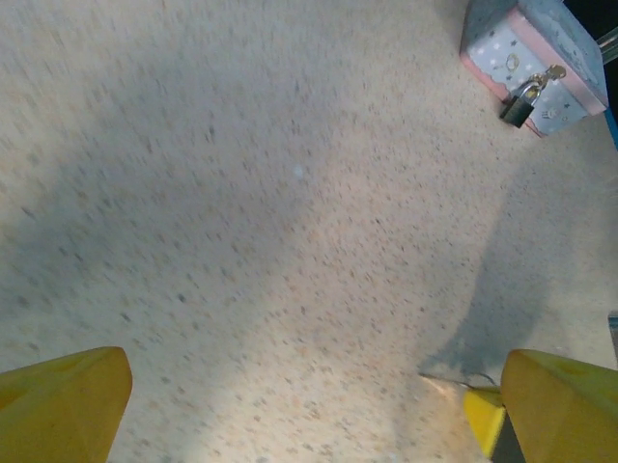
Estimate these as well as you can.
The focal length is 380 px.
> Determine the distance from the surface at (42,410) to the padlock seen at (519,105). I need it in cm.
About 50.2 centimetres
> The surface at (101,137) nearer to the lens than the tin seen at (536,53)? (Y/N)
Y
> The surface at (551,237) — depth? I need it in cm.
About 42.5 centimetres
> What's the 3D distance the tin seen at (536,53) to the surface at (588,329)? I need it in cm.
About 30.6 centimetres
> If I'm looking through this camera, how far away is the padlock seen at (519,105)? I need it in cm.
About 43.4 centimetres
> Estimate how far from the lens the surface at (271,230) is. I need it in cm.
About 23.6 centimetres
